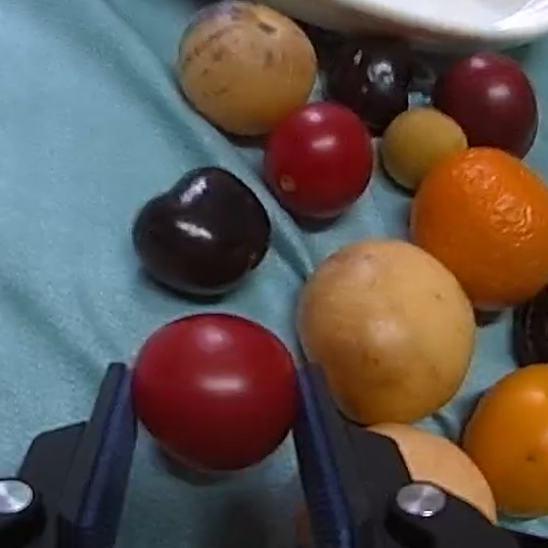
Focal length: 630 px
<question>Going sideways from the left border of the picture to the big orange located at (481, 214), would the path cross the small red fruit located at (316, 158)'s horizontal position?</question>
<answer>yes</answer>
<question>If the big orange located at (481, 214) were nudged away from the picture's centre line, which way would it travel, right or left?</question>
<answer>right</answer>
